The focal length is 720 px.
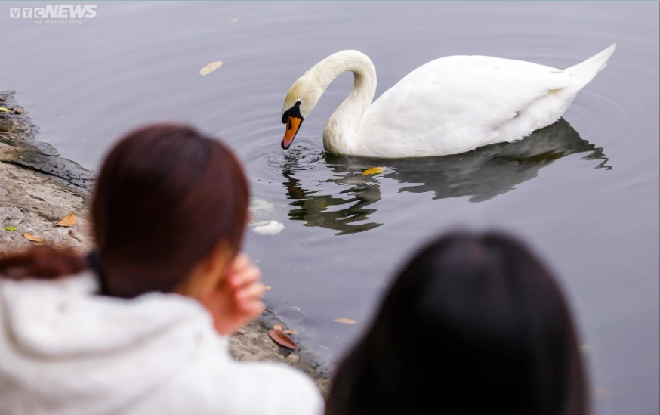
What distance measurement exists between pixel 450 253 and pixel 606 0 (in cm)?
917

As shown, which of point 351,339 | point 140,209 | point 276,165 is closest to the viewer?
point 140,209

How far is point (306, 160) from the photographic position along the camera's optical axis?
6215 millimetres

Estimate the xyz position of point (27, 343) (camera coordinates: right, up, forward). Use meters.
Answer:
(-0.55, -0.25, 1.33)

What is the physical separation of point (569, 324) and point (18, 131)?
6.86m

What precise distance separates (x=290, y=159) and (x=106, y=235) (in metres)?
4.77

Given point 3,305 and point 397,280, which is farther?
point 3,305

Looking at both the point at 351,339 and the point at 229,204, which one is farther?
the point at 351,339

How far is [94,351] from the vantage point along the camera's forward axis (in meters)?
1.32

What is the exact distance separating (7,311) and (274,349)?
7.46 feet

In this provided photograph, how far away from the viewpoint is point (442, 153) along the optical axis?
6066 mm

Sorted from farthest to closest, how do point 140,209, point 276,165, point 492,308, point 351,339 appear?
point 276,165, point 351,339, point 140,209, point 492,308

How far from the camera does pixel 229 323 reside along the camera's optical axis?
5.24ft

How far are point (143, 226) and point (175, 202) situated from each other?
82mm

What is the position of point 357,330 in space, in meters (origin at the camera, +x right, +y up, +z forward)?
(0.15, -0.65, 3.83)

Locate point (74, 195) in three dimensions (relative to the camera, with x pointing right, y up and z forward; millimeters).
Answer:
(-1884, 89, 5344)

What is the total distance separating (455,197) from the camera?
5.25 meters

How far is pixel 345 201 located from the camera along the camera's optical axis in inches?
210

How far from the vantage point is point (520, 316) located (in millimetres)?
1005

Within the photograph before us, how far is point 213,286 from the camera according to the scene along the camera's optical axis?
4.99ft

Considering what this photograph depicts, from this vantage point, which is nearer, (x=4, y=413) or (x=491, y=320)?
(x=491, y=320)

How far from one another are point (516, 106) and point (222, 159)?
5.07 meters

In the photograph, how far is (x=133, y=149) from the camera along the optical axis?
1.38 m
